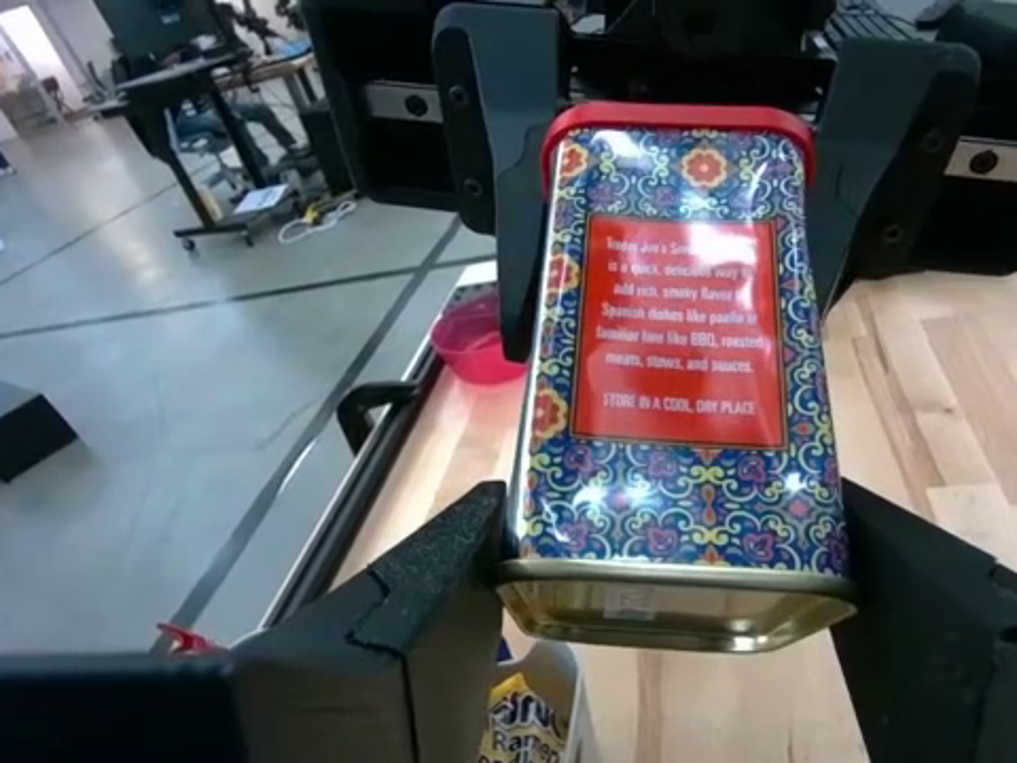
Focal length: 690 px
Input: What's the distance to the patterned spice tin at pixel x=679, y=526 from the camera position? Give it in millimeters.
Output: 84
Input: How long does the patterned spice tin at pixel x=679, y=526 measure from end to end? Give it in millimeters.
Output: 88
Input: How wide is the patterned spice tin at pixel x=679, y=526, for grasping purposes? Give it in millimeters.
Output: 40
Input: Give the depth of the red lid at pixel x=602, y=113 relative to the camera. Give it in millimeters.
Output: 118
